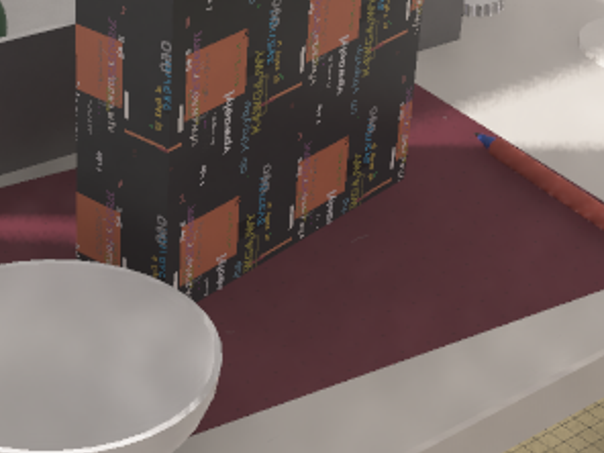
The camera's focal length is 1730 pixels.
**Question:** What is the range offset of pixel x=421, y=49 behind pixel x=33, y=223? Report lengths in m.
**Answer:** 0.204

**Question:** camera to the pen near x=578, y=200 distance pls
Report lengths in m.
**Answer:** 0.884

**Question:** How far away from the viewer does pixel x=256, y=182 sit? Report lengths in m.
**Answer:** 0.797

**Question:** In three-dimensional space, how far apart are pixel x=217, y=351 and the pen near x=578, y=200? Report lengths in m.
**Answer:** 0.271

